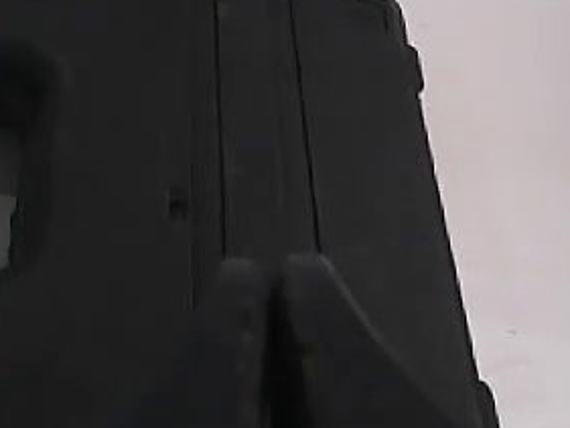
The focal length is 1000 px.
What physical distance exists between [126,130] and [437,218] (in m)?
0.14

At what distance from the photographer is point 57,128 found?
0.39m

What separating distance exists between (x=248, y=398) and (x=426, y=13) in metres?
0.53

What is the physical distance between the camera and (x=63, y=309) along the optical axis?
34.4cm

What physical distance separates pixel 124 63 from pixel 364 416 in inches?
13.86

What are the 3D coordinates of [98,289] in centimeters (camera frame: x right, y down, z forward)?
(-6.5, 2.6, 35.3)

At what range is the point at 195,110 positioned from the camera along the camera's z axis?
0.41 meters

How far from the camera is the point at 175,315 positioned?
357 mm

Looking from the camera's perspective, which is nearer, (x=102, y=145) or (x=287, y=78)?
(x=102, y=145)

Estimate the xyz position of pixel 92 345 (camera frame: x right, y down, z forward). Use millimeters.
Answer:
(-64, 44, 340)

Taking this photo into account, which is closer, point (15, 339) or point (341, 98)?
point (15, 339)

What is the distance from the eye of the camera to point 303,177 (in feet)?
1.36

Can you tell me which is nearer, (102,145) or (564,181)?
(102,145)

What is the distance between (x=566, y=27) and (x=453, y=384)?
322 mm

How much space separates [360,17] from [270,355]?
40.2cm

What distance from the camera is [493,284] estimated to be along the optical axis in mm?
489

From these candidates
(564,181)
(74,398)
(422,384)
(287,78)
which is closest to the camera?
(74,398)

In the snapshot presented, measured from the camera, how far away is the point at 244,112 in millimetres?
424

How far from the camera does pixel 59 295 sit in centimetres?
34.6

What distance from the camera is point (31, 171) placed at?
381mm

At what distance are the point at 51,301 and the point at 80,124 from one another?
3.11 inches

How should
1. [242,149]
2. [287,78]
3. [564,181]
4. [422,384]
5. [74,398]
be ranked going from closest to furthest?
[74,398], [422,384], [242,149], [287,78], [564,181]

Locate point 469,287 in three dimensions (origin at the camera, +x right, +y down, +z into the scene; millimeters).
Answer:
(88, 34, 483)
